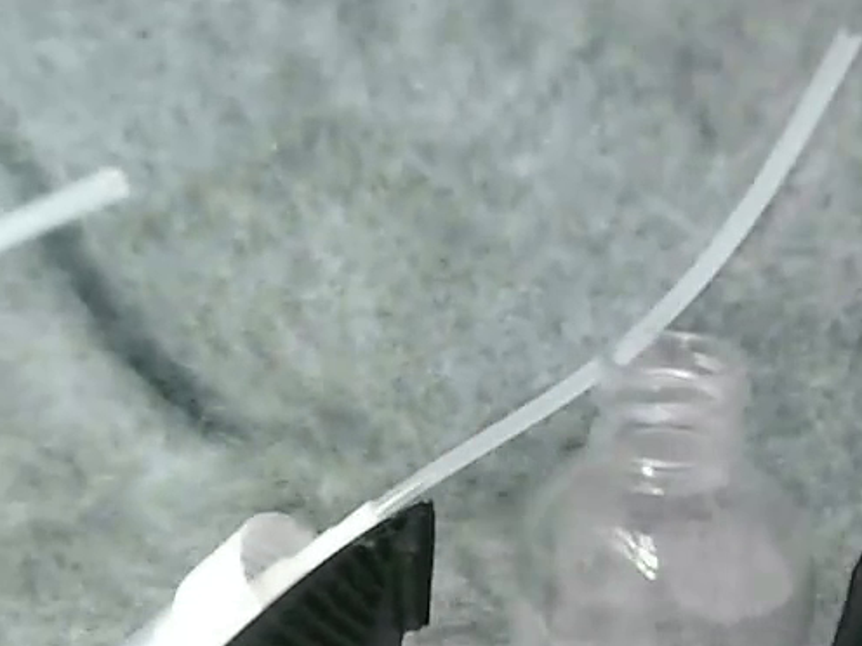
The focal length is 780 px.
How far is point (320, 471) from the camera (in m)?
0.13
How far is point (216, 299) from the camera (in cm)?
12.0
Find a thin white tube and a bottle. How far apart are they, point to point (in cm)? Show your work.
Thin white tube: pixel (105, 188), depth ≈ 11.3 cm
Bottle: pixel (664, 613), depth ≈ 13.1 cm
Difference across the image ≈ 10.7 cm
Depth difference = 13.1 - 11.3 = 1.8 cm
Total distance = sqrt(difference across the image^2 + depth difference^2) = sqrt(10.7^2 + 1.8^2) = 10.9 cm
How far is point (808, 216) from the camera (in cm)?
11.8
